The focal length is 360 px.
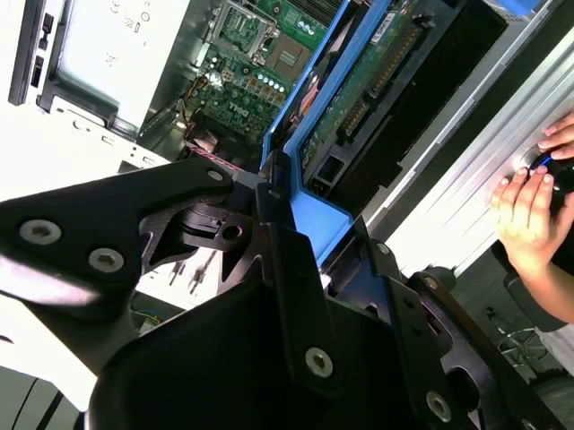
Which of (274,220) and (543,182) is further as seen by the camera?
(543,182)

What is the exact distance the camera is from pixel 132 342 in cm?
6.2

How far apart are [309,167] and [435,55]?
0.191 ft

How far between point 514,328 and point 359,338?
2.12 meters

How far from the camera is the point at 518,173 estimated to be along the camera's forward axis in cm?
49.1

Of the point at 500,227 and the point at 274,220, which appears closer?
the point at 274,220

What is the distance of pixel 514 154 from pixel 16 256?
58.3 centimetres

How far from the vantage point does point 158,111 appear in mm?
357

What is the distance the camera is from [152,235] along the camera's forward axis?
0.298ft

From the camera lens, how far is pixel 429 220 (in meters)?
0.56

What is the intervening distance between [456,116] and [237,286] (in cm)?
28.7

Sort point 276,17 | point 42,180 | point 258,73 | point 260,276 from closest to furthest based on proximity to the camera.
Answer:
point 260,276 < point 276,17 < point 258,73 < point 42,180

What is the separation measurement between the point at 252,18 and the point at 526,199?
1.395 feet

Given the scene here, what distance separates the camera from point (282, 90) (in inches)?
17.06

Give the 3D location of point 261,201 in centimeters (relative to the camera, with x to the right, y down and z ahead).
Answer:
(-0.8, -0.4, 11.2)

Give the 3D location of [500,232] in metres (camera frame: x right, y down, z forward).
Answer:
(0.323, 0.029, 0.531)

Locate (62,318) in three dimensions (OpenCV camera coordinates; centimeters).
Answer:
(-4.1, 1.9, 6.4)

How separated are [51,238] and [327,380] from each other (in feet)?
0.19

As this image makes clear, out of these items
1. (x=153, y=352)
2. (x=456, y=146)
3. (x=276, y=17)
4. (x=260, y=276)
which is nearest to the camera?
(x=153, y=352)

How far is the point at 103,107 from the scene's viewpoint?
0.30 metres

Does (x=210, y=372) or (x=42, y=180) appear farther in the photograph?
(x=42, y=180)

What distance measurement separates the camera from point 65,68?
291 mm

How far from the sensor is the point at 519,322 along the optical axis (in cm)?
178.1
